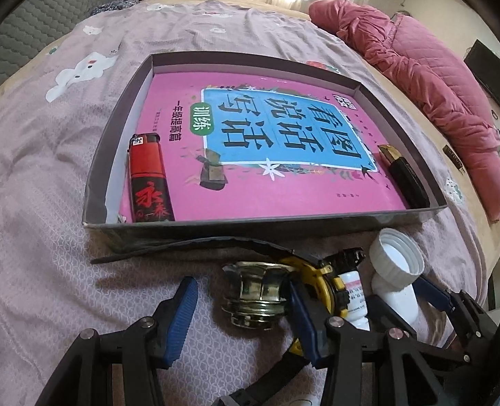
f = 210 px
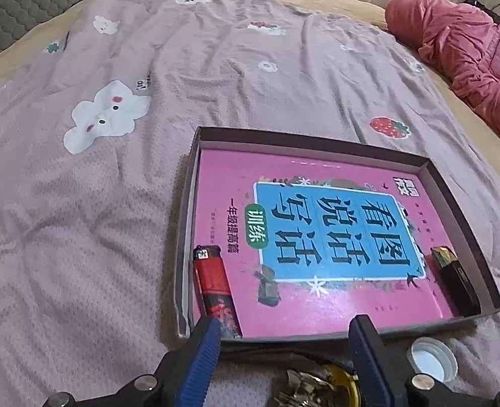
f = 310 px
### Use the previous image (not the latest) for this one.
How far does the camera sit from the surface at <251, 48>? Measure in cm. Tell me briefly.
From the lens, the surface at <251, 48> is about 30.3 centimeters away.

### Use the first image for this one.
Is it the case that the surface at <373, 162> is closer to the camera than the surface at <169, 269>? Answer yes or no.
No.

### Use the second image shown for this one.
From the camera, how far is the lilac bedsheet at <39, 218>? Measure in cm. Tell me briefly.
The distance between the lens and the lilac bedsheet at <39, 218> is 25.1 centimeters.

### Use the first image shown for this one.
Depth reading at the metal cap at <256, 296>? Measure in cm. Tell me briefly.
The camera sees the metal cap at <256, 296> at a depth of 9.8 centimeters.

